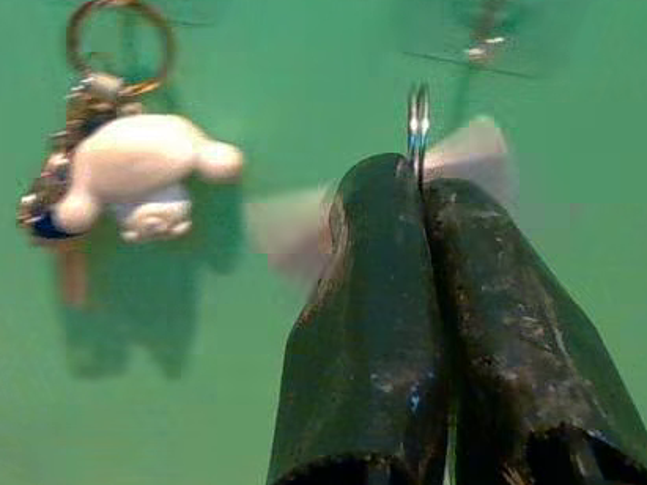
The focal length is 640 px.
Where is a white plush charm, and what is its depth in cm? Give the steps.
Location: (133, 166)
Endpoints: (141, 240), (153, 113)
Apparent span = sqrt((153 - 141)^2 + (240 - 113)^2) = 128 px
Actual span: about 3.7 cm
Distance from the camera = focal length * actual span / apparent span = 640 * 3.7 / 128 = 18.5 cm
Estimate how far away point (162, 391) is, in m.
0.249
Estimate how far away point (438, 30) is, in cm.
17.4
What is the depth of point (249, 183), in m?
0.197
